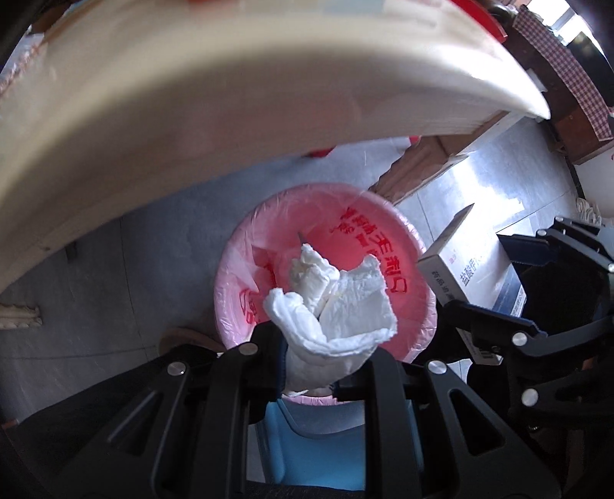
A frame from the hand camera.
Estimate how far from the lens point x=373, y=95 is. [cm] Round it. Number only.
11

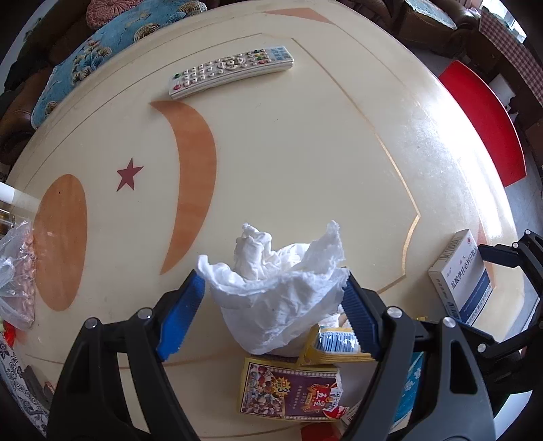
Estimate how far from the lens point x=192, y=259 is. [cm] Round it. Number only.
16

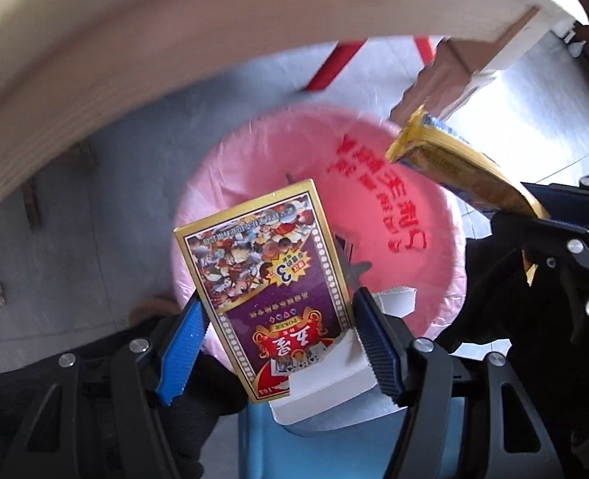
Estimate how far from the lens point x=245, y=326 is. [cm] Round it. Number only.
10

